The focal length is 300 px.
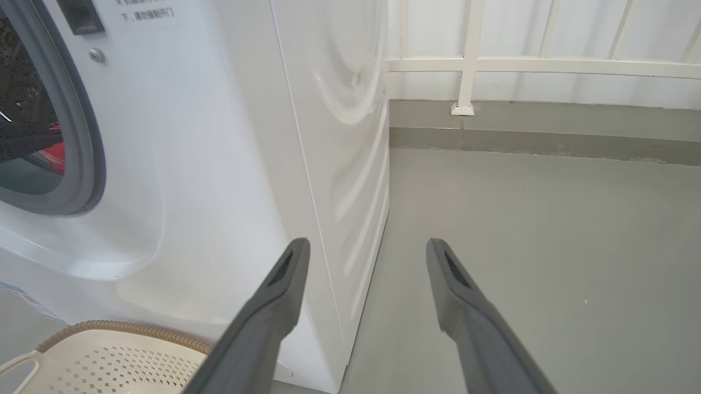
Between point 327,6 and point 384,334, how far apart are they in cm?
46.2

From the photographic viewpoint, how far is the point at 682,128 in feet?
2.809

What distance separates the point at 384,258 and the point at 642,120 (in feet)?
3.262

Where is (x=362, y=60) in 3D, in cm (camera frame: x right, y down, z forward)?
(1.5, -16.6, 37.5)

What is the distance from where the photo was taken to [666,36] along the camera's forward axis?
840 mm

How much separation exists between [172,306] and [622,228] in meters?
0.883

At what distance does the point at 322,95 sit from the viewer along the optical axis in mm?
253

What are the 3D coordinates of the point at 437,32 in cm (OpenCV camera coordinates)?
(29.9, -56.6, 105.4)

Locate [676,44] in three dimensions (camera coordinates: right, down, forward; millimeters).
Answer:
(974, -463, 839)

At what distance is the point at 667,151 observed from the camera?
2.671 feet

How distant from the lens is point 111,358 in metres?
0.413

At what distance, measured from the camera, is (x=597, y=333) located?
0.450m

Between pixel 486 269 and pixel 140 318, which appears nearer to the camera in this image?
pixel 140 318

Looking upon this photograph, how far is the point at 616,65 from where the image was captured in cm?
86.8

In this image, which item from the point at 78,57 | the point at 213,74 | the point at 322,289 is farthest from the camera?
the point at 322,289

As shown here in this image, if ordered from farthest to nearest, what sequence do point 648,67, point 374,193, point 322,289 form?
point 648,67
point 374,193
point 322,289

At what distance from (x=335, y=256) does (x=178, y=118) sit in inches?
8.13

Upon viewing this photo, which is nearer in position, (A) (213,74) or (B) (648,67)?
(A) (213,74)

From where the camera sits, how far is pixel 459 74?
3.613ft

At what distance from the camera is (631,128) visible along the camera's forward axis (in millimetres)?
877

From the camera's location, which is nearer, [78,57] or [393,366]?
[78,57]

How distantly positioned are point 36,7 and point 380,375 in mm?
518

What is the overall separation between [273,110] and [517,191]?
784mm
